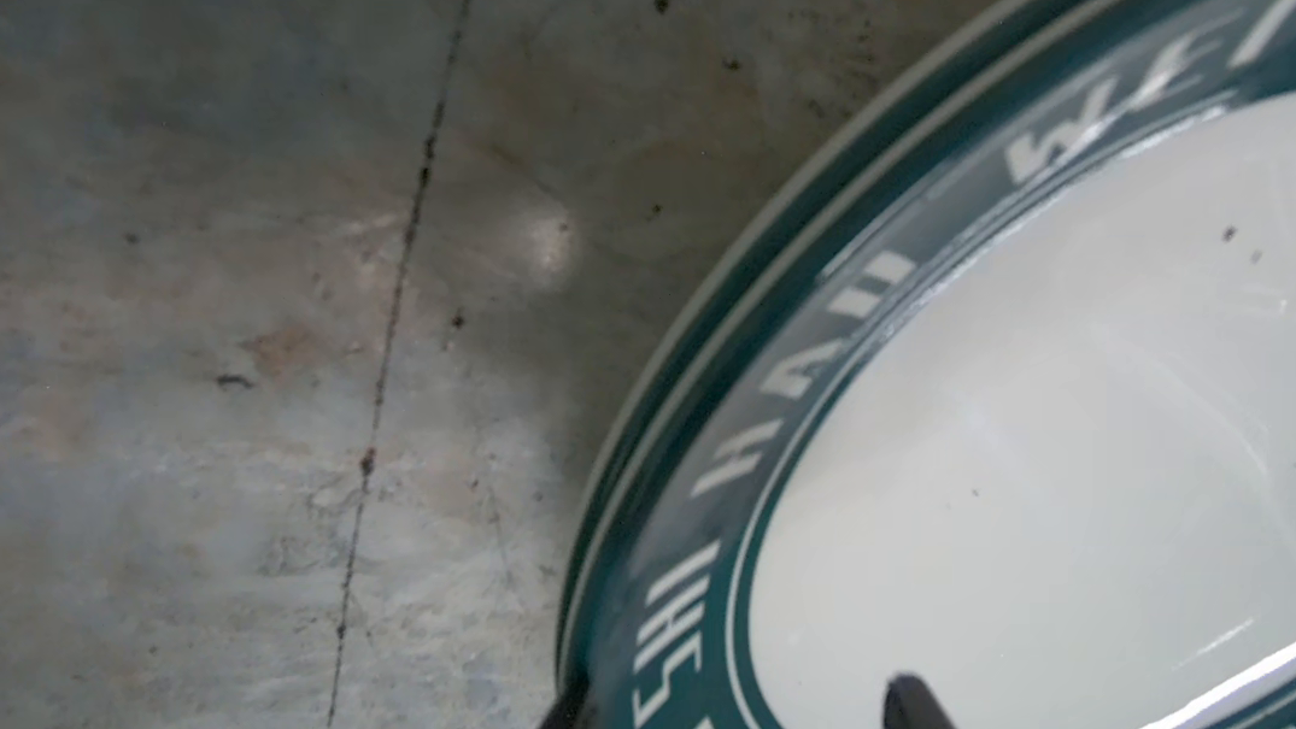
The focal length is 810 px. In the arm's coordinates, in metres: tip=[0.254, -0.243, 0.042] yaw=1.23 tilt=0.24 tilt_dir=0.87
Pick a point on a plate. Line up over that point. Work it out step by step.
Plate: pixel (1213, 381)
Going straight down, the gripper lands at: (705, 595)
Offset right in the image ~ 0.081 m
Offset up in the image ~ 0.012 m
Image right, in the arm's axes = (cos(yaw), sin(yaw)) = (cos(1.23), sin(1.23)) = (0.334, 0.942)
Image up, in the arm's axes = (-sin(yaw), cos(yaw)) = (-0.942, 0.334)
Move = offset right * image right + offset up * image up = 0.081 * (0.334, 0.942) + 0.012 * (-0.942, 0.334) = (0.016, 0.080) m
Target = tip + move = (0.254, -0.243) + (0.016, 0.080) = (0.270, -0.163) m
Length of the move = sqrt(0.016**2 + 0.080**2) = 0.082 m
Already lined up (within 0.02 m)? 0.082 >= 0.02, so no
